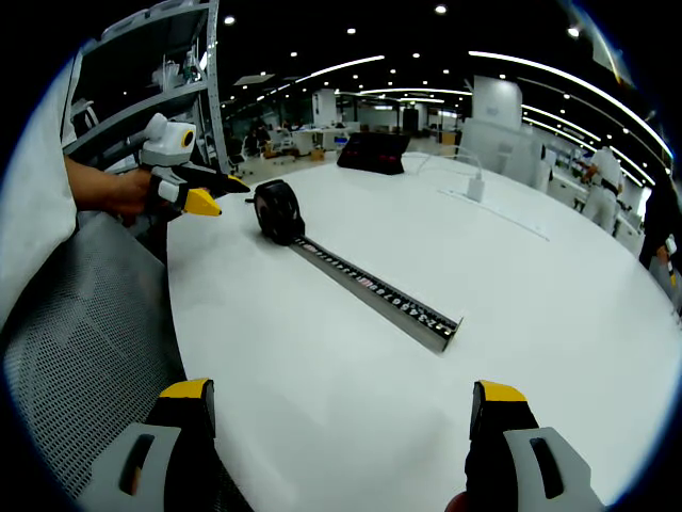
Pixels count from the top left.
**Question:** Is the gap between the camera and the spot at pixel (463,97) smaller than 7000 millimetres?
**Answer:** yes

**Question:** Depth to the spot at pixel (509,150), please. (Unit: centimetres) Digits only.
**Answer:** 76.9

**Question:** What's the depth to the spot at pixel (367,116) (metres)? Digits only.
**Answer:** 4.582

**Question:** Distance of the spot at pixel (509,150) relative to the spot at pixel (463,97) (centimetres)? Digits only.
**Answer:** 469.6

